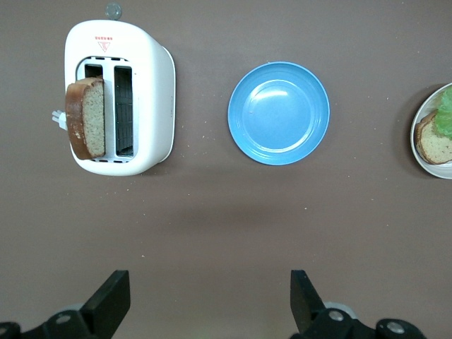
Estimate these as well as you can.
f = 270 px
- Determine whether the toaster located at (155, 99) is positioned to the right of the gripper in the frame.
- No
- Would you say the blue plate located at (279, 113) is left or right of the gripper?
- Right
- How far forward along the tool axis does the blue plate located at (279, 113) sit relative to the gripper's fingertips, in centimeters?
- 39.6 centimeters
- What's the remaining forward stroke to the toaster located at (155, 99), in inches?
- 10.0 inches
